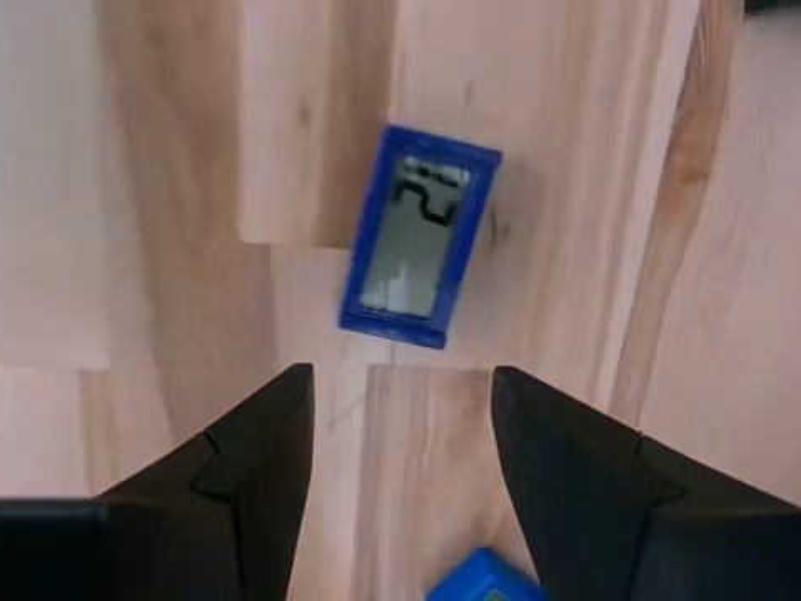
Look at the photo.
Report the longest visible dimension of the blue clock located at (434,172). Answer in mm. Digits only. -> 62
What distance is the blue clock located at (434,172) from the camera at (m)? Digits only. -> 0.156
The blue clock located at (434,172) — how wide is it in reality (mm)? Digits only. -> 34
